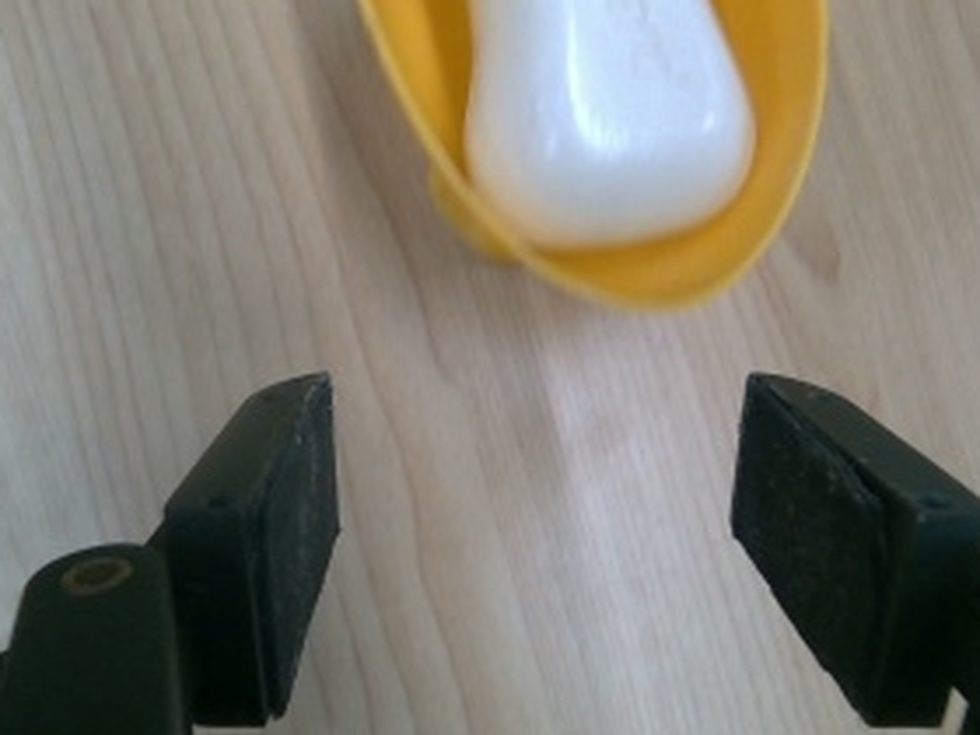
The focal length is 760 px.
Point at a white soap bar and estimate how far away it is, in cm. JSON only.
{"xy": [610, 134], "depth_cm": 12.5}
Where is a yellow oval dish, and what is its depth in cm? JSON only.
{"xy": [663, 274], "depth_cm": 13.2}
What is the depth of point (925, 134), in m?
0.182
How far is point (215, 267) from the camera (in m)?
0.169
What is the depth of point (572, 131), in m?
0.124
